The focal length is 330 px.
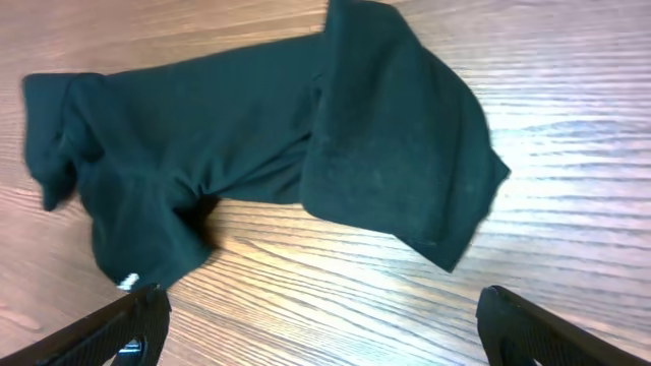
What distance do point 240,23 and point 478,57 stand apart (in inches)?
9.17

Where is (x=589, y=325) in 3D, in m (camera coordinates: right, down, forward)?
(0.158, 0.086, 0.194)

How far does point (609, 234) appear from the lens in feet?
0.640

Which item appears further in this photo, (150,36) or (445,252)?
(150,36)

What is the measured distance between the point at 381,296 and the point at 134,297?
0.198m

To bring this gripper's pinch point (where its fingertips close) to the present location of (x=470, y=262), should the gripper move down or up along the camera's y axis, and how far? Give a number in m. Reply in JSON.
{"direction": "down", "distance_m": 0.021}

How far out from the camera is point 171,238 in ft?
1.015

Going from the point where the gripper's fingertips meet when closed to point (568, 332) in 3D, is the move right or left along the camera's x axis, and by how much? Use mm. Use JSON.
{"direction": "right", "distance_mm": 48}

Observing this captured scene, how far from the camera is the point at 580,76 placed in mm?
210

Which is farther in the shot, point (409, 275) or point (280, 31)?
point (280, 31)

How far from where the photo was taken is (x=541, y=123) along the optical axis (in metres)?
0.216

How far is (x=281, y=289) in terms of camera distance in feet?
0.927

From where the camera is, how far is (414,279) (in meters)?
0.238

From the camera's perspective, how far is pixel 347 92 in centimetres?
23.9

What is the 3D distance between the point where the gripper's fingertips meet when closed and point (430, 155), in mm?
156

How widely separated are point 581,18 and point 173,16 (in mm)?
393

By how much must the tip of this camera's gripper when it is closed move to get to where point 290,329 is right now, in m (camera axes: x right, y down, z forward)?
(-0.027, 0.089, 0.180)

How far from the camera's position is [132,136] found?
33.7cm

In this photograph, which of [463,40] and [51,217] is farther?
[51,217]

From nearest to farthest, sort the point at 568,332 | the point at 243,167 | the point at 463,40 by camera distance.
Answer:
the point at 568,332, the point at 463,40, the point at 243,167

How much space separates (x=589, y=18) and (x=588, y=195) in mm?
115

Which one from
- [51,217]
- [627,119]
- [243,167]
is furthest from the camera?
[51,217]

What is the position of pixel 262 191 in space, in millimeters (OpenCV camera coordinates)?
(-53, 9, 294)

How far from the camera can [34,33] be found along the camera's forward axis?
20.42 inches

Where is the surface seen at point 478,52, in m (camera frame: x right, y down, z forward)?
(0.113, -0.094, 0.238)

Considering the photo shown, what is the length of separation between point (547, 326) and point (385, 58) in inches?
8.33

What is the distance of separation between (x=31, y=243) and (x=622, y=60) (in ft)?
2.162
